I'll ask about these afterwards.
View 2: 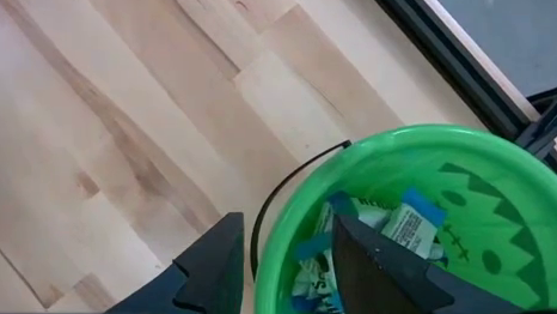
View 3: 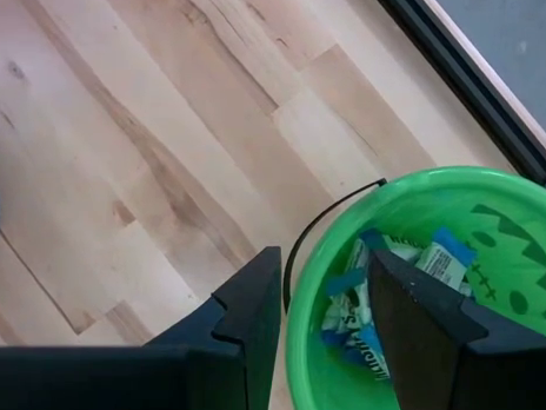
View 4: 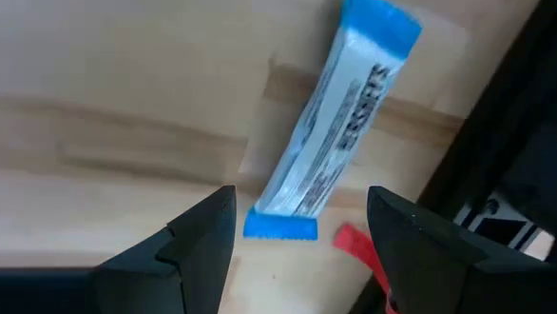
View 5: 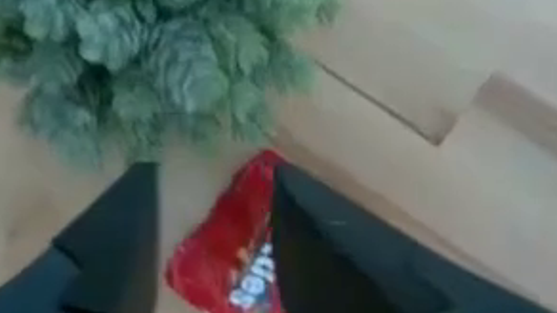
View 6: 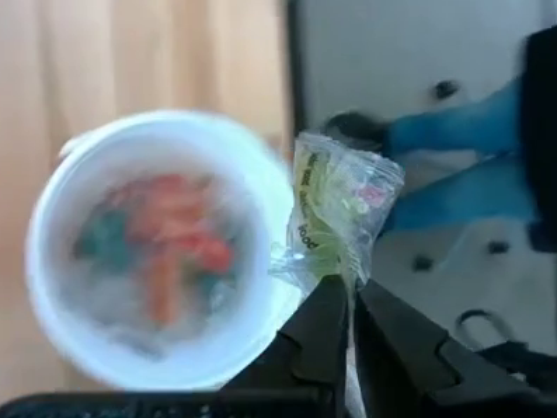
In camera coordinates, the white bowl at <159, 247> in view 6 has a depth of 30 cm.
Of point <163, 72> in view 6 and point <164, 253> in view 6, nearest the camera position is point <164, 253> in view 6.
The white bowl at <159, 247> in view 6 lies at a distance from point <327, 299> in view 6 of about 22 cm.
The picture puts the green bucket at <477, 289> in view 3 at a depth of 26 cm.
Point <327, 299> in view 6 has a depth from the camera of 9 cm.
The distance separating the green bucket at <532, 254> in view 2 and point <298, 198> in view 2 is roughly 14 cm.
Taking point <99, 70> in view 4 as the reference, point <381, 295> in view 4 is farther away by 9 cm.
